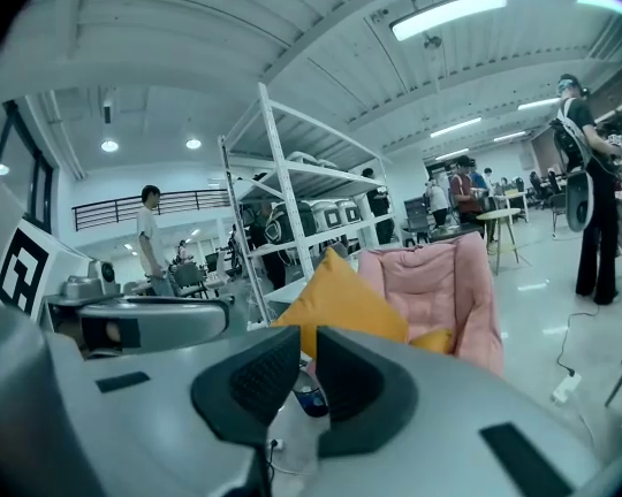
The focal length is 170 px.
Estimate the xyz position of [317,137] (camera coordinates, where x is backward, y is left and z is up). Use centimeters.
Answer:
(-137.7, -5.9, 98.6)

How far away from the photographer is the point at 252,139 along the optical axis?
1.151m

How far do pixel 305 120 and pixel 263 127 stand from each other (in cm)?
30.5

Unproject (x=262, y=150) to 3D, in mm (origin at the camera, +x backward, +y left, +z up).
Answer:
(-1350, 425, 855)

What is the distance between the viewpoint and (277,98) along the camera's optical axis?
186.7cm

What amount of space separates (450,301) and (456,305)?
0.104ft

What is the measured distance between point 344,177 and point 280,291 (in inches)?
40.36

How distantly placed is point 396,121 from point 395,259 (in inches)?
144.12

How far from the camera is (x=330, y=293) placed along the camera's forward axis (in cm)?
57.2

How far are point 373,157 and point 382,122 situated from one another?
5.358ft

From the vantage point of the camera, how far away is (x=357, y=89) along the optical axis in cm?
194.0

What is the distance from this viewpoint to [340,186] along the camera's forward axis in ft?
5.641

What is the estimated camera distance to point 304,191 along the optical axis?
1564 mm

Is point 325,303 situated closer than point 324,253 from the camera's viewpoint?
Yes

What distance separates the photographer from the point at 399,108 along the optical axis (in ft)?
7.375

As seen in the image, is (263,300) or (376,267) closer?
(376,267)

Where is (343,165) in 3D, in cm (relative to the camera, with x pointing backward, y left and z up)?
(-227.6, -46.6, 117.5)

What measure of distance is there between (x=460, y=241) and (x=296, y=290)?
3.426ft

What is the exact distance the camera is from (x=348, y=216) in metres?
1.627

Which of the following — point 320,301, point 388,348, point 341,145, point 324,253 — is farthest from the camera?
point 324,253

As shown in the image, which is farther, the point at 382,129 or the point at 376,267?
the point at 382,129

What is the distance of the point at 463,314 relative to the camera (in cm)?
54.0

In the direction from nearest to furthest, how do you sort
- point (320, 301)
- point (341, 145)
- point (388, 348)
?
point (388, 348)
point (320, 301)
point (341, 145)
